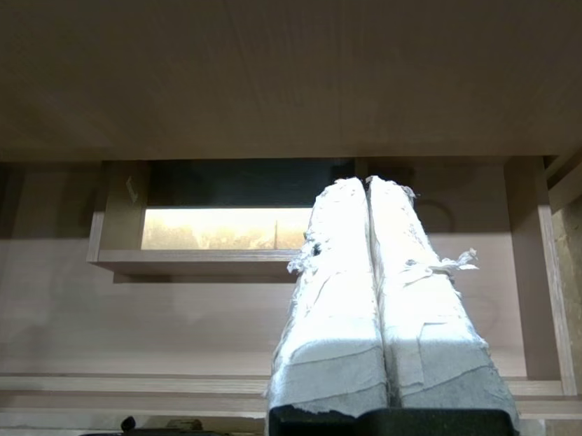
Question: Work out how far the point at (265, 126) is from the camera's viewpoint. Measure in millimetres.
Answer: 506 mm.

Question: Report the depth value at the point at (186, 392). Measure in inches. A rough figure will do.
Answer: 23 in.

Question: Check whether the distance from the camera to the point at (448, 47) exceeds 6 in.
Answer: Yes.

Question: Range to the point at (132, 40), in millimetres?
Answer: 378 mm.

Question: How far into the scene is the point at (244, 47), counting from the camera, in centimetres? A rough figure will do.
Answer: 38 cm.

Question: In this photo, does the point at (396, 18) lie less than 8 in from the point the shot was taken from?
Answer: No.

